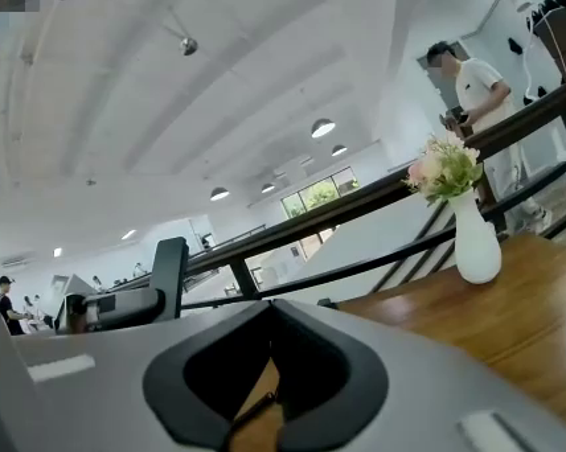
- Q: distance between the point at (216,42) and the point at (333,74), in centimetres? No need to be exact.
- Roughly 312 cm.
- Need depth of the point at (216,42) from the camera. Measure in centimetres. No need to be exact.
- Roughly 248 cm.
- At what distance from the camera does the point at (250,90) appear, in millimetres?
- Roughly 4096 mm.
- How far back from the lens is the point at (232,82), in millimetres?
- Roughly 3619 mm.
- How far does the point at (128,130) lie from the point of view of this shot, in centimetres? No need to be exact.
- Roughly 343 cm.
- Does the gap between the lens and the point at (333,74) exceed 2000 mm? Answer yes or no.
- Yes.
